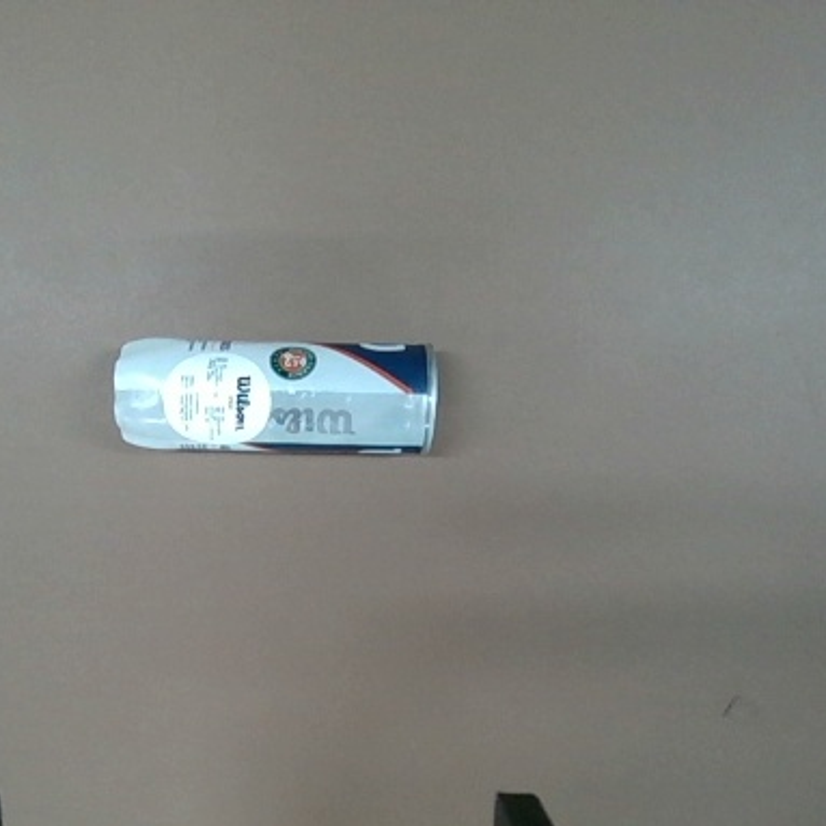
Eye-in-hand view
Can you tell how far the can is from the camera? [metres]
About 0.542 m.

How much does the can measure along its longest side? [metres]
Somewhere around 0.208 m.

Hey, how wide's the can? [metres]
Close to 0.072 m.

